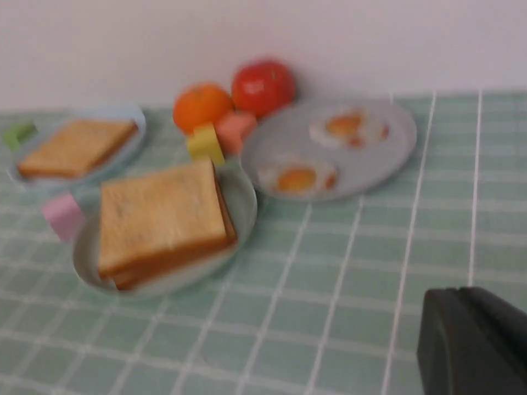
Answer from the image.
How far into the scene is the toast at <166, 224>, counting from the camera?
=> Roughly 0.447 meters
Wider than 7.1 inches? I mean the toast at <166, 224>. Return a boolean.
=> False
